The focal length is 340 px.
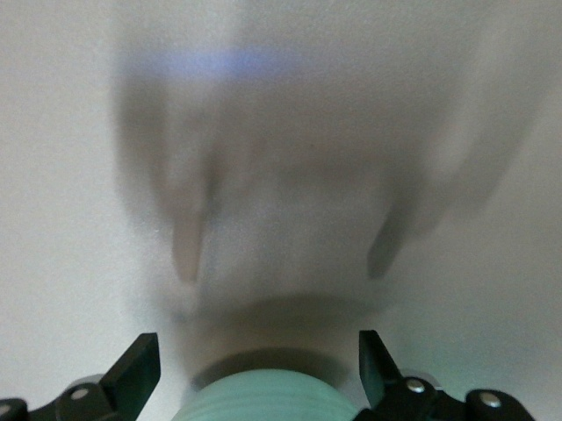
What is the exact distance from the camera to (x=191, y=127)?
0.13 m

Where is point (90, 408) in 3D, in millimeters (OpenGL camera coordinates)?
(-55, -56, -96)

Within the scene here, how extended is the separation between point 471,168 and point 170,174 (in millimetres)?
125

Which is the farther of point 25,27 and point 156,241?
point 156,241

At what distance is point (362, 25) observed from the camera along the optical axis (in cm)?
11.3

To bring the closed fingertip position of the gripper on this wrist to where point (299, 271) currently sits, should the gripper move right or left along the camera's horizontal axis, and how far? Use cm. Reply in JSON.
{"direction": "right", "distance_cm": 1.9}

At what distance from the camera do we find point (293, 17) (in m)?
0.11

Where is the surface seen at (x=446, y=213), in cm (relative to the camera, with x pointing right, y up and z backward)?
(7.4, -0.1, -15.3)

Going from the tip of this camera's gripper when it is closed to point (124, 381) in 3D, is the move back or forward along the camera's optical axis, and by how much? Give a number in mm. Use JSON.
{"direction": "back", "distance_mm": 48}

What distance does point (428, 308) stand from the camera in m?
0.18

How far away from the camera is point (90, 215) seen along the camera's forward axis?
0.15m

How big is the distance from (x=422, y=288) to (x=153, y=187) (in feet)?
0.46

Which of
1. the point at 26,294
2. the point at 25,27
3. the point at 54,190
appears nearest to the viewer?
the point at 25,27

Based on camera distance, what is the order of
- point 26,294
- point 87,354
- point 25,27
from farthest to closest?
point 87,354
point 26,294
point 25,27

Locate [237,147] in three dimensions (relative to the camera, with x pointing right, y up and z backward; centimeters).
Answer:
(-1.8, 2.5, -13.4)

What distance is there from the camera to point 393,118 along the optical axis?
130 millimetres

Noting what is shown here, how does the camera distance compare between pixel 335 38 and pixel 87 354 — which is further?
pixel 87 354

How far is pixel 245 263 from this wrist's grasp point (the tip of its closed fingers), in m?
0.04

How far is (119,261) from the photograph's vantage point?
16.2 centimetres

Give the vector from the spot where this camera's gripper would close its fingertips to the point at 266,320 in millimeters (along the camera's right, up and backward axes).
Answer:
(2, 1, -21)

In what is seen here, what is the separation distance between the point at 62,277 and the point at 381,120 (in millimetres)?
165

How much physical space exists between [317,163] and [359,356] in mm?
85

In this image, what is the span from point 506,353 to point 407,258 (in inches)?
4.22

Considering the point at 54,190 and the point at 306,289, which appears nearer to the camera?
the point at 54,190

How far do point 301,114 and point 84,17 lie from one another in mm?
79

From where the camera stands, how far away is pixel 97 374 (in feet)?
0.67

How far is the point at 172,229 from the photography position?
0.502 ft
